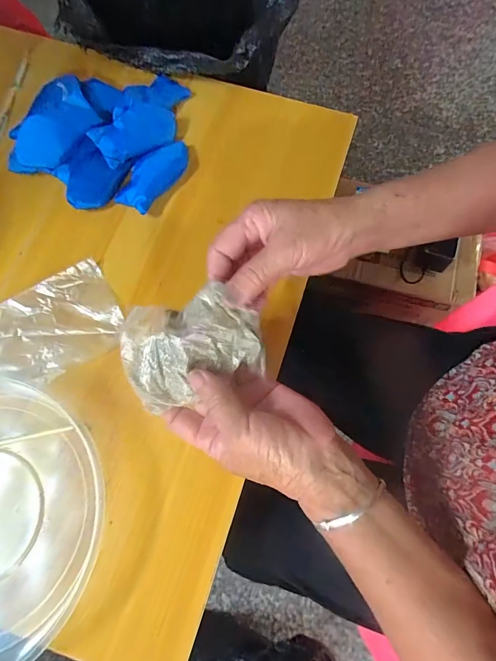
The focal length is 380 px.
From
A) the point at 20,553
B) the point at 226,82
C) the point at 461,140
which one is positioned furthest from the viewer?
the point at 461,140

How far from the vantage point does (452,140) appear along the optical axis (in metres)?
1.061

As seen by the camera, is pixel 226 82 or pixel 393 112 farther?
pixel 393 112

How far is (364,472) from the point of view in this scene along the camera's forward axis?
0.268 m

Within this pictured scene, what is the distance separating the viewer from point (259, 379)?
0.996 feet

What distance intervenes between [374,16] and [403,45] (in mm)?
157

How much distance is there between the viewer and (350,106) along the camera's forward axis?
112.8 centimetres

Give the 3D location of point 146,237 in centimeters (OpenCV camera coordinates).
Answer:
(-11.0, -10.2, 41.5)

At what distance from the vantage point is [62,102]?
414mm

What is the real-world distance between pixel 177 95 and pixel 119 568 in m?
0.508

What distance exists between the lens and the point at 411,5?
4.083 ft

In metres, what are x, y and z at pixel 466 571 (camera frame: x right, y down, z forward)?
(0.155, 0.171, 0.264)

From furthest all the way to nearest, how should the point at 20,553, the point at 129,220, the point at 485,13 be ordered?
1. the point at 485,13
2. the point at 129,220
3. the point at 20,553

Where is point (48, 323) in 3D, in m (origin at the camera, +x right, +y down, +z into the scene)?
(-0.197, -0.007, 0.381)

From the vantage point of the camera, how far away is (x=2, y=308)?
1.273 ft

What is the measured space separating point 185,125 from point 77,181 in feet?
0.473

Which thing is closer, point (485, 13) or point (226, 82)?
point (226, 82)

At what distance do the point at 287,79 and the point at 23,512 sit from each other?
1258mm

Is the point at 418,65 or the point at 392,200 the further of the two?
the point at 418,65

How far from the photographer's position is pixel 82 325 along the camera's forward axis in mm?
382

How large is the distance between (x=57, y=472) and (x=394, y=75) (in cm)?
137.2

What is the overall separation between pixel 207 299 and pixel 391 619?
250 millimetres

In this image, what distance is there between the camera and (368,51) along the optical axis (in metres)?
1.186
